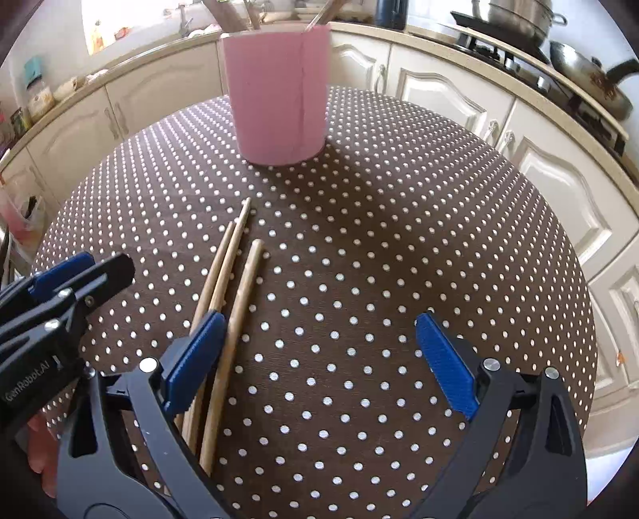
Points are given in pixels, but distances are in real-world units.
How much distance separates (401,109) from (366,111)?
2.22 inches

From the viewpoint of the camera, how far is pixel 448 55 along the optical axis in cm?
41.9

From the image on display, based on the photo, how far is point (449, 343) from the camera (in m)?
0.08

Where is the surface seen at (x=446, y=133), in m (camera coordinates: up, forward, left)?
(0.139, 0.254, -0.154)

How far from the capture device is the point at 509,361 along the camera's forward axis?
0.10m

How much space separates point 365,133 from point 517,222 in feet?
0.57

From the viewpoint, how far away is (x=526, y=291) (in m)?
0.13

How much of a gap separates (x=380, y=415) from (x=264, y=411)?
5.4 centimetres

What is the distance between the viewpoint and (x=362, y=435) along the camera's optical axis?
0.286ft

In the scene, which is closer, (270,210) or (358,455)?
(358,455)

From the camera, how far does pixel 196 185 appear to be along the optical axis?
18.0 cm

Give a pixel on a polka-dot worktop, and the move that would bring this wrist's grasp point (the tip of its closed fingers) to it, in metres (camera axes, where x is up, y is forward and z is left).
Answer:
(360, 240), offset (0.040, 0.023, -0.023)

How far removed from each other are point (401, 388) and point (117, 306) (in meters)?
0.17

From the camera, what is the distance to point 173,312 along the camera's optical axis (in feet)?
0.39

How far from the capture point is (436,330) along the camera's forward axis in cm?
9.2

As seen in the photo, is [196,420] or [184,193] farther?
[184,193]

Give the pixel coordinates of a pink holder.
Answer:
(278, 92)

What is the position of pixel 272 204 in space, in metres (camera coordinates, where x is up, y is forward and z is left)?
(0.029, 0.168, 0.034)

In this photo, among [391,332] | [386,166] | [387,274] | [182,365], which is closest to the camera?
[182,365]
